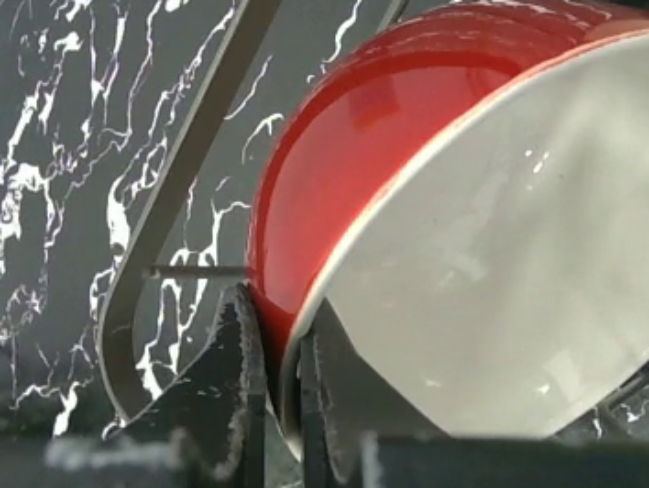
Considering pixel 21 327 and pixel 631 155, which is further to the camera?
pixel 21 327

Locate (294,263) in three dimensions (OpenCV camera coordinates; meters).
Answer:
(-0.005, 0.003, 0.119)

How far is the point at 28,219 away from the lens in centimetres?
39.0

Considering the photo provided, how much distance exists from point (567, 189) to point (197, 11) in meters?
0.204

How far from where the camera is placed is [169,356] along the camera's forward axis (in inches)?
12.88

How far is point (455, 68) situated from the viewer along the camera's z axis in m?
0.118

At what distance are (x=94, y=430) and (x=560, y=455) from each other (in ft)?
1.174

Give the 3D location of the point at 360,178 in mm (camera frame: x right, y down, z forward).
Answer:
(6, -10, 113)

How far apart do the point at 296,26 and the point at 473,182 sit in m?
0.145

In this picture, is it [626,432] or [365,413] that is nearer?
[365,413]

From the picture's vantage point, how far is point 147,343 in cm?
33.5

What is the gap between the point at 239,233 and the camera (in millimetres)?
302

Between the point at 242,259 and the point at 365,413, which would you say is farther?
the point at 242,259

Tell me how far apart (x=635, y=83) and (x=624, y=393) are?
107 mm

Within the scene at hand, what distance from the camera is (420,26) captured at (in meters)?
0.139

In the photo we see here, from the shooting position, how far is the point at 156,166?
0.331 meters

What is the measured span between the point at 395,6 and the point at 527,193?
112 mm

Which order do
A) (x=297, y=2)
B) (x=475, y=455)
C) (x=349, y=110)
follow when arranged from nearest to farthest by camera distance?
(x=475, y=455) < (x=349, y=110) < (x=297, y=2)

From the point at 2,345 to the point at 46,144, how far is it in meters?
0.120

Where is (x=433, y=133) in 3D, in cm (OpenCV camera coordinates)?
(1.6, -1.7, 10.7)

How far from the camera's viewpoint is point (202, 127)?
0.163 m

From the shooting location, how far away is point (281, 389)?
118mm

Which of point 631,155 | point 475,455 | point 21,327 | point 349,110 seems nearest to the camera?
point 475,455
